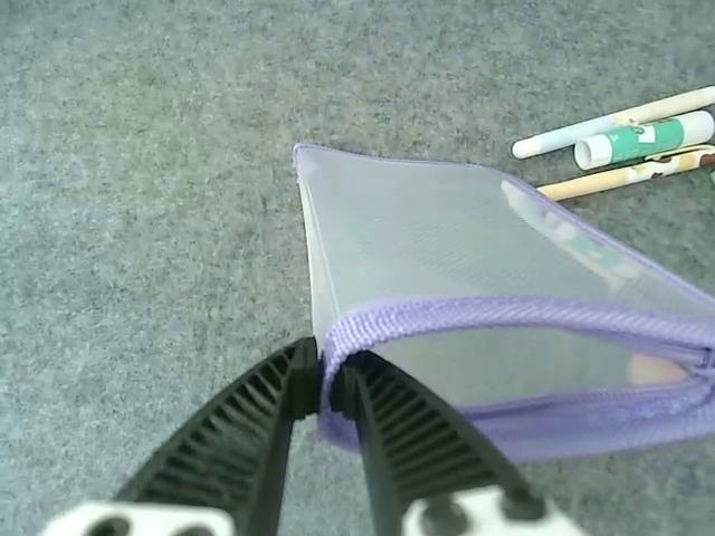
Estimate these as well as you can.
[INFO] measured distance the spot at pixel 266,227 to the grey mat at pixel 133,202: 83 millimeters.
[INFO] closer one (the spot at pixel 213,420, the spot at pixel 140,147): The spot at pixel 213,420.
[INFO] the grey mat at pixel 133,202 camera distance: 309 millimeters.
[INFO] the spot at pixel 183,369 depth from viewpoint: 284 millimeters.
